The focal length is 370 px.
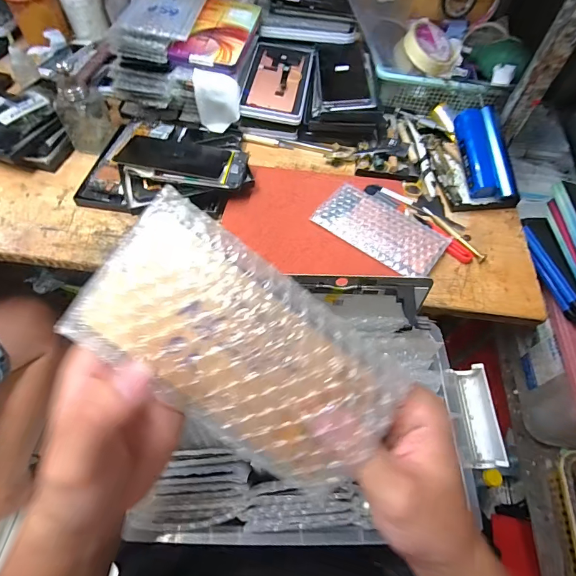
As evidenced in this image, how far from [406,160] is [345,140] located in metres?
0.102

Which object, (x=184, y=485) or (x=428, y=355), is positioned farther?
(x=428, y=355)

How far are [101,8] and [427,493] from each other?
862 millimetres

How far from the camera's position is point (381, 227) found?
49.0 centimetres

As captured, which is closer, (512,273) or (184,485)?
(184,485)

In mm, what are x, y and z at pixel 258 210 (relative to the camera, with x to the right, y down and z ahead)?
(-41, -108, 516)

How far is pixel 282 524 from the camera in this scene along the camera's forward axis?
0.938 ft

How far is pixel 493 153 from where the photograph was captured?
1.743ft

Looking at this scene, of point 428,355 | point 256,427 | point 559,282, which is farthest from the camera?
point 559,282

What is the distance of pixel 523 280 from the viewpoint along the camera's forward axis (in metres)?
0.471

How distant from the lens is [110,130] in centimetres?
57.9

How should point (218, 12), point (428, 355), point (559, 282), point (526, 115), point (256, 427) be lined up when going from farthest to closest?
point (218, 12) → point (526, 115) → point (559, 282) → point (428, 355) → point (256, 427)

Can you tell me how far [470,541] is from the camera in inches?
8.12

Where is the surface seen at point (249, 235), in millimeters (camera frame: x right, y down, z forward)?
(-51, -70, 492)

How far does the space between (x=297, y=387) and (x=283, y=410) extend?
0.047 feet

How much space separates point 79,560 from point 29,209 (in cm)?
45.5

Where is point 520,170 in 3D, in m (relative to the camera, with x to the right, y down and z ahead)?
(0.450, -0.226, 0.711)

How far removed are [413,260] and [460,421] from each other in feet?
0.654

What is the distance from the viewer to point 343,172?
1.847ft

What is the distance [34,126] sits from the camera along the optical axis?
52.9cm

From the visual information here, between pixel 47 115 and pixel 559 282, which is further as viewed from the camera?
pixel 47 115

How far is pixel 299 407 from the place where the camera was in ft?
0.627

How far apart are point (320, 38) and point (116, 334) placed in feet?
2.074
